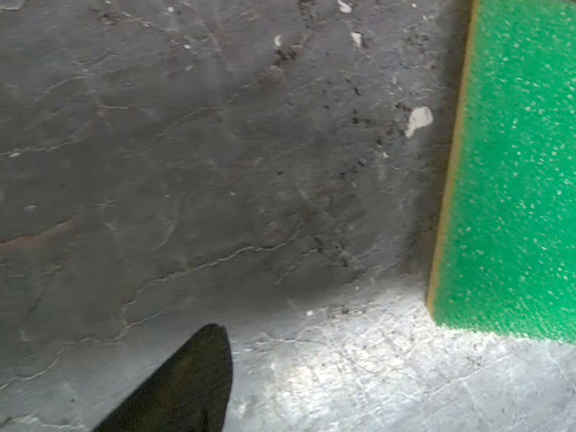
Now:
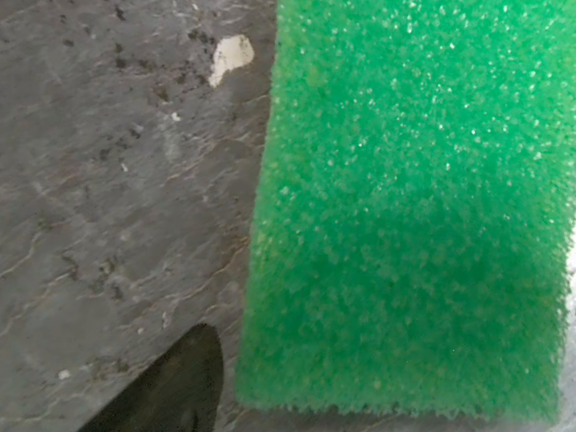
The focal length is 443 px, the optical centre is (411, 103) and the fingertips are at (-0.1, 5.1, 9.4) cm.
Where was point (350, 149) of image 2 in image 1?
[505, 179]
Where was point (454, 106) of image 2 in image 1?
[564, 158]
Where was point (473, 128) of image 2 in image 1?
[574, 171]
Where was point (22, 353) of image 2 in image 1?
[286, 298]
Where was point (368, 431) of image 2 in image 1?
[493, 365]
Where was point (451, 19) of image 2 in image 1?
[563, 108]
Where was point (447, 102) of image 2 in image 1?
[560, 155]
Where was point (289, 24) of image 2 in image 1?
[474, 107]
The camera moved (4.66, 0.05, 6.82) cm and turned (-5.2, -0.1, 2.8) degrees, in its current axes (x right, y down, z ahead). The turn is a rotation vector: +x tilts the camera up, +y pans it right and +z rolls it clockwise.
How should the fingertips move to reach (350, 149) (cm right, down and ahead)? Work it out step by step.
Same point in image 1: (505, 179)
Lens distortion: small
Corrected for the turn = (505, 179) rotated by (5.2, 0.1, -2.8) degrees = (507, 134)
Shift in x = 507 − 350 = 157 px
Pixels from centre = 507 − 411 = 96 px
Depth = (focal length × move right − pixels from centre × move ahead) ÷ shift = (443 × 4.66 − 96 × 6.82) ÷ 157 = (2064.38 − 654.72) ÷ 157 = 1409.66 ÷ 157 = 9.0 cm
Right of the camera = (x − centre x) × depth ÷ focal length = (350 − 411) × 9.0 ÷ 443 = -1.2 cm
Down from the camera = (y − centre y) × depth ÷ focal length = (149 − 103) × 9.0 ÷ 443 = 0.9 cm
Offset = (right, down, depth) − fingertips = (-1.2, 0.9, 9.0) − (-0.1, 5.1, 9.4) = (-1.1, -4.2, -0.4) cm
Between the fingers? no
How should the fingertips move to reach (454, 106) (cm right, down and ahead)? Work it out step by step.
Same point in image 1: (564, 158)
Lens distortion: small
Corrected for the turn = (564, 158) rotated by (5.2, 0.1, -2.8) degrees = (565, 110)
Shift in x = 565 − 454 = 111 px
Pixels from centre = 565 − 411 = 154 px
Depth = (focal length × move right − pixels from centre × move ahead) ÷ shift = (443 × 4.66 − 154 × 6.82) ÷ 111 = (2064.38 − 1050.28) ÷ 111 = 1014.1 ÷ 111 = 9.1 cm
Right of the camera = (x − centre x) × depth ÷ focal length = (454 − 411) × 9.1 ÷ 443 = 0.9 cm
Down from the camera = (y − centre y) × depth ÷ focal length = (106 − 103) × 9.1 ÷ 443 = 0.1 cm
Offset = (right, down, depth) − fingertips = (0.9, 0.1, 9.1) − (-0.1, 5.1, 9.4) = (1.0, -5.0, -0.3) cm
Between the fingers? no
